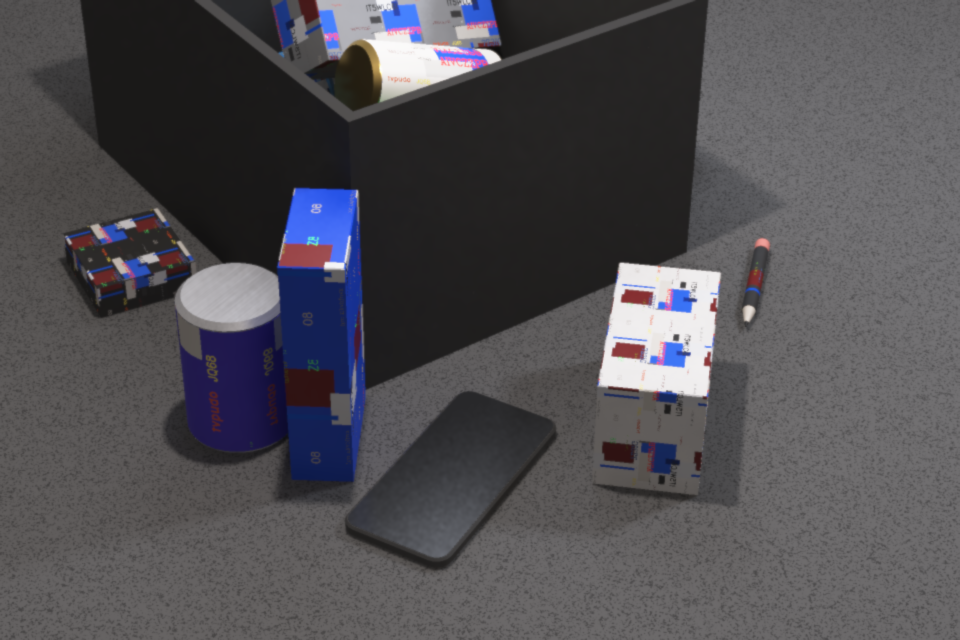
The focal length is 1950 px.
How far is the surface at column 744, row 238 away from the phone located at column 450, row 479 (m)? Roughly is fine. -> roughly 0.4 metres
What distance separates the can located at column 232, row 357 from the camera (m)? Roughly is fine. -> roughly 1.3 metres
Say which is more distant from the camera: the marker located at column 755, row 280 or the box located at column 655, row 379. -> the marker
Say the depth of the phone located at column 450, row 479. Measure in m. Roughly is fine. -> roughly 1.3 metres
